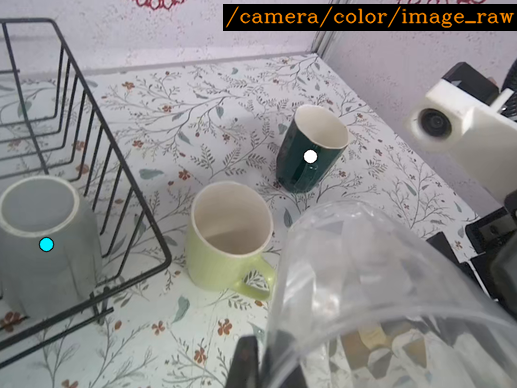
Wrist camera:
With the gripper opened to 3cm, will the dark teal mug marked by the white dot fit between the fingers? No.
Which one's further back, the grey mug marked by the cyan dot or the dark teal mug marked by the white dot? The dark teal mug.
